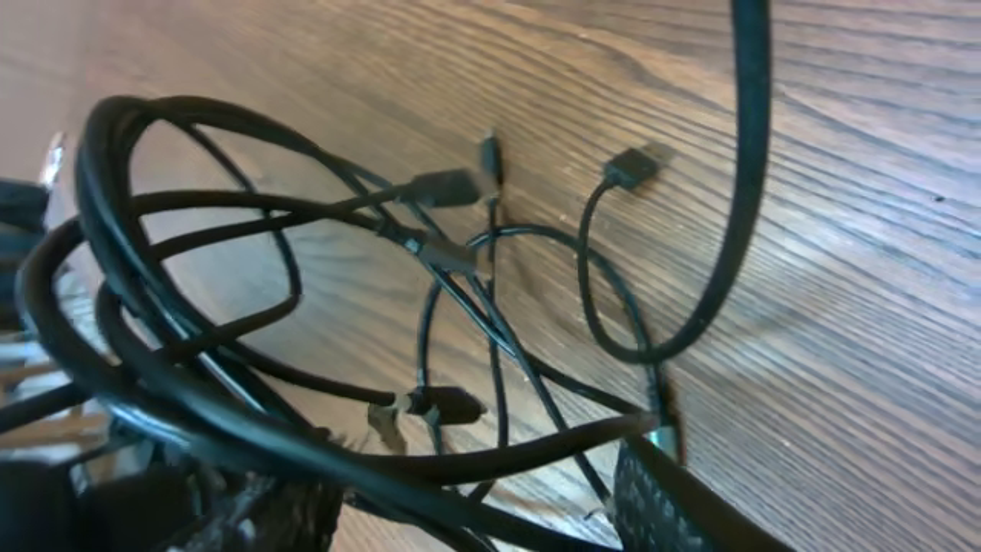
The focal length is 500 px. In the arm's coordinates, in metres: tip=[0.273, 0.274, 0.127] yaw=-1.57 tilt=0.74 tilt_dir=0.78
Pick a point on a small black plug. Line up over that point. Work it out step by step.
Small black plug: at (632, 167)
Going straight down, the gripper lands at: (661, 376)
Error right in the image ≈ -0.011 m
Error up in the image ≈ 0.090 m
Image right, in the arm's axes = (cos(yaw), sin(yaw)) = (cos(-1.57), sin(-1.57)) = (0.001, -1.000)
Image up, in the arm's axes = (-sin(yaw), cos(yaw)) = (1.000, 0.001)
Move = error right × image right + error up × image up = -0.011 × (0.001, -1.000) + 0.090 × (1.000, 0.001) = (0.090, 0.011) m
Target = tip + move = (0.273, 0.274) + (0.090, 0.011) = (0.363, 0.285) m
Length of the move = √(0.090² + 0.011²) = 0.091 m
Lined up before moving (within 0.02 m)? 0.091 ≥ 0.02, so no
